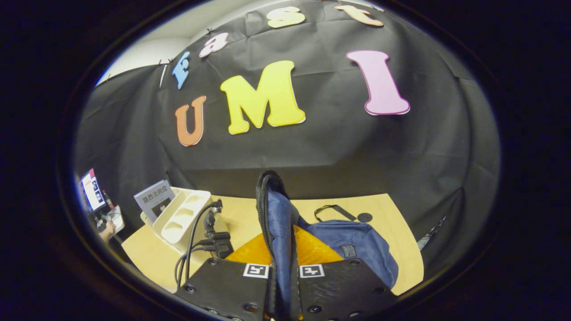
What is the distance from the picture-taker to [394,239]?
27.8 centimetres

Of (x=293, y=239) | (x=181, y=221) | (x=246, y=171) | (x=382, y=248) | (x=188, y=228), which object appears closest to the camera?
(x=293, y=239)

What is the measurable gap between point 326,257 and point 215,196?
0.811 meters

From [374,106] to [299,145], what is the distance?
0.316m

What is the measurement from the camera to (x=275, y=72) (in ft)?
1.462

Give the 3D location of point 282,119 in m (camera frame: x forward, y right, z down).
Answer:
(0.509, -0.016, -0.194)

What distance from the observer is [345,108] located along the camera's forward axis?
1.339 ft

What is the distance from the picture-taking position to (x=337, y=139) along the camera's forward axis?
0.459 m

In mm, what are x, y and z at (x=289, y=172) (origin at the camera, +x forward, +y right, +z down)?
(564, 11, 34)

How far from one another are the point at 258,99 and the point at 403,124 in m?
0.561

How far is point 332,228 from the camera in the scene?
0.306m

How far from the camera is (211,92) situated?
563 millimetres

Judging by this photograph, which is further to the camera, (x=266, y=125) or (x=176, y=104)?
(x=176, y=104)

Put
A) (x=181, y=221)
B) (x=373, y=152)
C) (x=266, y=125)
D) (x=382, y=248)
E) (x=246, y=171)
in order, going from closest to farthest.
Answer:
1. (x=382, y=248)
2. (x=181, y=221)
3. (x=373, y=152)
4. (x=266, y=125)
5. (x=246, y=171)

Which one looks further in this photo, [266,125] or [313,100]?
[266,125]

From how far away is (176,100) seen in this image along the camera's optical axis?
649 millimetres

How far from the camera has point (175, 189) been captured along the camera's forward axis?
443mm

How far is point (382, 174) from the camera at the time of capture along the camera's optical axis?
46.2 centimetres

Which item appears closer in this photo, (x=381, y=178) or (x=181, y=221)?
(x=181, y=221)

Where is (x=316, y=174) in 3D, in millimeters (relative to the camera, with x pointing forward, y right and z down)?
(537, 114, 44)

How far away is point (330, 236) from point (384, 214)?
0.924 ft

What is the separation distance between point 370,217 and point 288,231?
44.7cm

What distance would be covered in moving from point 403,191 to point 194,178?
1137 mm
